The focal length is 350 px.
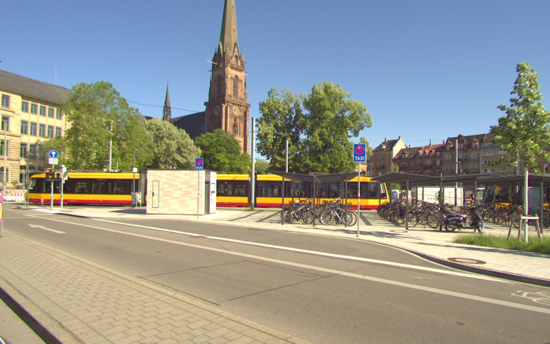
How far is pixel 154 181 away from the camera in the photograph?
22.8m

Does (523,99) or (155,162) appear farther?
(155,162)

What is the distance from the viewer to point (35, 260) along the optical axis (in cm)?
685

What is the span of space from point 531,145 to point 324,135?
48.6m

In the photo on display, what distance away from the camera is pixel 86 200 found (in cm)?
3603

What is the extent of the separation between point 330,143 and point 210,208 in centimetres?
3646

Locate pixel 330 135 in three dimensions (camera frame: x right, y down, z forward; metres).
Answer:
(9.31, -5.96, 58.60)

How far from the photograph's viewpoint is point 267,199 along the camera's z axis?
33197 mm

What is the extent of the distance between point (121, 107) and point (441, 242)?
66070mm

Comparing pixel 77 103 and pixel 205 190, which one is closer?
pixel 205 190

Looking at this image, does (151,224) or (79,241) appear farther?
(151,224)

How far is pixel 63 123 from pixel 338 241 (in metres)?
84.3

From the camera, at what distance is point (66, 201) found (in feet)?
119

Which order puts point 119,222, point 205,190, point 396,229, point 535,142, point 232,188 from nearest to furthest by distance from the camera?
1. point 535,142
2. point 396,229
3. point 119,222
4. point 205,190
5. point 232,188

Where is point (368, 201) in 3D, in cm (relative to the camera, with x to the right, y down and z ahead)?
(861, 262, 3179)

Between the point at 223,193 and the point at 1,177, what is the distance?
56.1m

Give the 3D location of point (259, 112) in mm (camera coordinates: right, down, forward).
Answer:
(-2806, -10521, 64835)

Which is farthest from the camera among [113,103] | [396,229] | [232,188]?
[113,103]

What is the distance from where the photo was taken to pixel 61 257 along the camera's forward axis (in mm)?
7228

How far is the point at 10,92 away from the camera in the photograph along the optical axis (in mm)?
67960

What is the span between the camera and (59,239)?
11.0 meters

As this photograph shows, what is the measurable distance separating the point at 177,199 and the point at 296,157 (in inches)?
1571

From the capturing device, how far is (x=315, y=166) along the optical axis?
5771 cm
